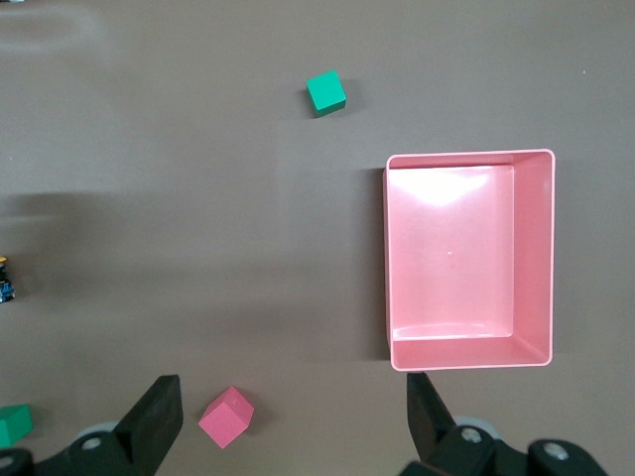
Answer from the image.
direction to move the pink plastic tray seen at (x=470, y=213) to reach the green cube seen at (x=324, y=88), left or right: left
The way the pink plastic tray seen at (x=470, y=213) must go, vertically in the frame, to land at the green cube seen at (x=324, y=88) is up.
